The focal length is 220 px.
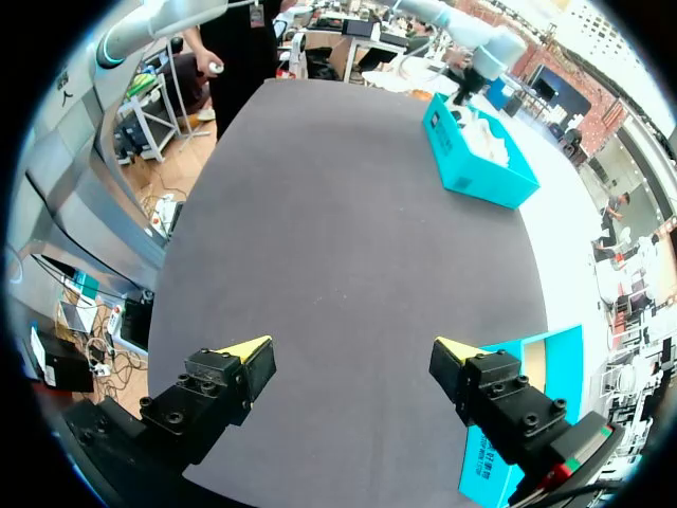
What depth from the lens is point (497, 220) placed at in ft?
1.802

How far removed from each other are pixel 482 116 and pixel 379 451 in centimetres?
104.3

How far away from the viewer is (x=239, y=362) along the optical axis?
2.97 inches

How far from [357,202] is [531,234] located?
60.5 cm

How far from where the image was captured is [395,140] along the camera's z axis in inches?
23.48

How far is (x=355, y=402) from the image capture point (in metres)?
0.318

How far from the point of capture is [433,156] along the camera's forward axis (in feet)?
1.970

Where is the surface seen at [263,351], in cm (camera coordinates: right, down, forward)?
(-4.5, 4.5, 9.7)

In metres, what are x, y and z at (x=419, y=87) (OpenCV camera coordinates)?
(0.753, -1.999, 1.922)

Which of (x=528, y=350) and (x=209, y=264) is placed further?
(x=528, y=350)

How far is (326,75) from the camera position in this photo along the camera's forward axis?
5.352 ft

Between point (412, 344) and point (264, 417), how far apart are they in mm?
290

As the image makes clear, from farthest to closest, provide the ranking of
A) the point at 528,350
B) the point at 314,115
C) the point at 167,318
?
1. the point at 314,115
2. the point at 528,350
3. the point at 167,318

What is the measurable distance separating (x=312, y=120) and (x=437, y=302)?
611 millimetres

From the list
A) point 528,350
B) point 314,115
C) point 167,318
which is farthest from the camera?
point 314,115

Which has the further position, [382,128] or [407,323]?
[382,128]

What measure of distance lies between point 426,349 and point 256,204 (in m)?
0.446

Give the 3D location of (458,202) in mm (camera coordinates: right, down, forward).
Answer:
(280, -155, 539)

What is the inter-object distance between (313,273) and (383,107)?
681 millimetres

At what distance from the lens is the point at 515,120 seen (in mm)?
3198

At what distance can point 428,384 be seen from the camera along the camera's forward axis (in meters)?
0.348

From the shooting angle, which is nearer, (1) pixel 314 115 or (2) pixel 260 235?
(2) pixel 260 235

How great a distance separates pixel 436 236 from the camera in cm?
47.8
